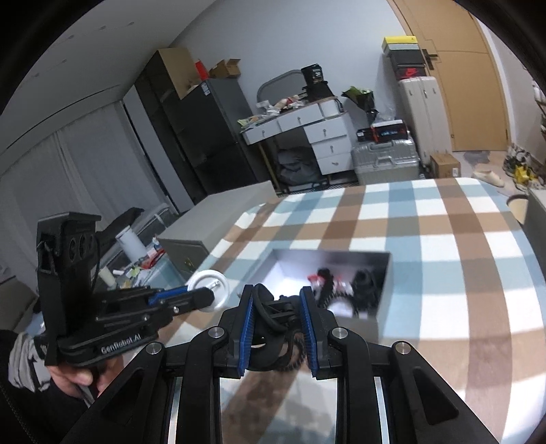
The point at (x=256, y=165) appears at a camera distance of 210.6 cm.
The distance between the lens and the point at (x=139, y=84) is 187.9 cm.
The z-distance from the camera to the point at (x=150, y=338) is 11.8 cm.
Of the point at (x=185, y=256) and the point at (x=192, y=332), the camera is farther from the point at (x=185, y=256).
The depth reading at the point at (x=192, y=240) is 57.5 cm.
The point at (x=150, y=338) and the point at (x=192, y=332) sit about 23.7 cm from each other.
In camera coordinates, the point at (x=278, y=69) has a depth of 165.6 cm.
